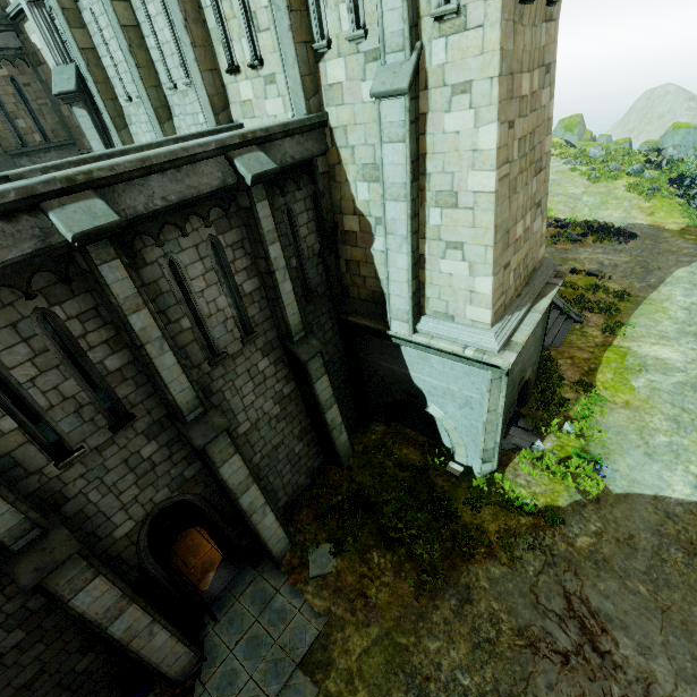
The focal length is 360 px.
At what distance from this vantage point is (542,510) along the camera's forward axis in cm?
1021

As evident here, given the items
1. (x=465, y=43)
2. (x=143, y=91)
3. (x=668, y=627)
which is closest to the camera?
(x=465, y=43)

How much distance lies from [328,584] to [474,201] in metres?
10.2

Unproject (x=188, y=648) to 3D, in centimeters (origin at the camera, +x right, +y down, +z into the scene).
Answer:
(-375, 707, 858)

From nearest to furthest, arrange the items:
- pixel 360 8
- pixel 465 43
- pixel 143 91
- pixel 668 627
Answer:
pixel 465 43
pixel 360 8
pixel 668 627
pixel 143 91

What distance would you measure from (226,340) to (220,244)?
218cm

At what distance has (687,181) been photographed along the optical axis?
2836 centimetres

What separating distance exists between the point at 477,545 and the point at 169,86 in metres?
16.4

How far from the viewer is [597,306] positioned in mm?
17818

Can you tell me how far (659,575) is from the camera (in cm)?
889

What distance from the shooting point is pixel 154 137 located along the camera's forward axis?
44.5 feet

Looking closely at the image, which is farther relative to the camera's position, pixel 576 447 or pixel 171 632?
pixel 576 447

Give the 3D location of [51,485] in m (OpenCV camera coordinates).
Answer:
(-5.26, 2.43, 6.51)

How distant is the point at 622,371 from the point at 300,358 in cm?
1272

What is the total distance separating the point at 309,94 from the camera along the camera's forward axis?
27.3ft

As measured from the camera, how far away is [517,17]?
6276 millimetres

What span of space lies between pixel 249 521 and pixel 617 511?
10.1m

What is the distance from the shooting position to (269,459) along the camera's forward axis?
10.4m

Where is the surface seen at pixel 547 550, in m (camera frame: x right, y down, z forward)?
(5.29, 5.34, 9.50)

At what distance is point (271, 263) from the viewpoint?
833 centimetres

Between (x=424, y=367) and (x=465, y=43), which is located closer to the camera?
(x=465, y=43)

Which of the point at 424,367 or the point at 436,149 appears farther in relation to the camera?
the point at 424,367

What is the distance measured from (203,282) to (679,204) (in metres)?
34.2
